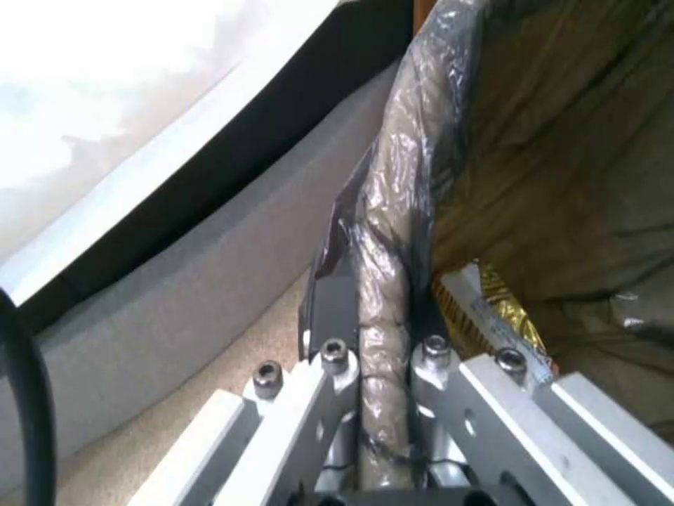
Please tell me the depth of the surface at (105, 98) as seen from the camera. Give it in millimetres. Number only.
298
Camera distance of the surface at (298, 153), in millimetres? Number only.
559
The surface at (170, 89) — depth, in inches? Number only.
13.2
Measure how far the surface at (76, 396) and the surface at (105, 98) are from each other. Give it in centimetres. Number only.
30.9
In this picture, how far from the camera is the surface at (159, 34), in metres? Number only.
0.312
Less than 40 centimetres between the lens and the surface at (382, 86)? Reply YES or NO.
NO
